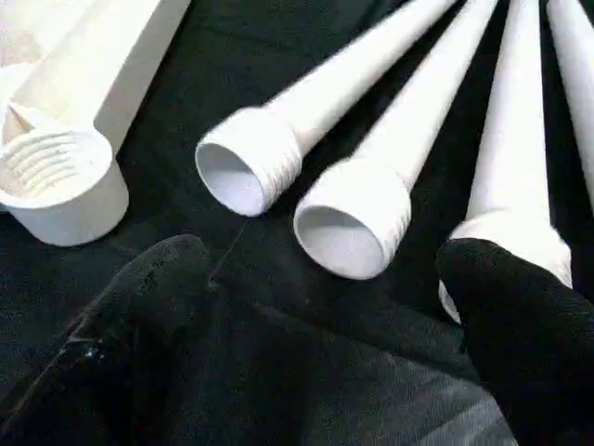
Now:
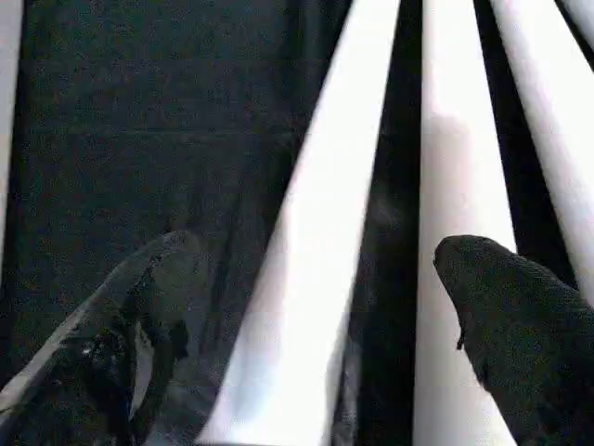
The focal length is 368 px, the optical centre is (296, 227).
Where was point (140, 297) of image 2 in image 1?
on the gripper
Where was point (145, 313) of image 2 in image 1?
on the gripper
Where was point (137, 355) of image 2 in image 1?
on the gripper
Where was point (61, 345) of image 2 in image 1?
on the gripper
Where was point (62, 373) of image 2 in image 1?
on the gripper
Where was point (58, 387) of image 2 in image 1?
on the gripper
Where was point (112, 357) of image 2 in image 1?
on the gripper
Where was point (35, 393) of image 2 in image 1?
on the gripper
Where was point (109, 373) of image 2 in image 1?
on the gripper
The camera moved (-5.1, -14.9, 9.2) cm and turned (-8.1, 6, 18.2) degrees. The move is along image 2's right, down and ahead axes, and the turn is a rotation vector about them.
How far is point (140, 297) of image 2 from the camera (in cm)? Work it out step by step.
In image 1: it moves with the camera, so can't triangulate
Depth by eye ≈ 7.2 cm
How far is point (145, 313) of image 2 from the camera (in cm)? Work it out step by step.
In image 1: it moves with the camera, so can't triangulate
Depth by eye ≈ 7.2 cm
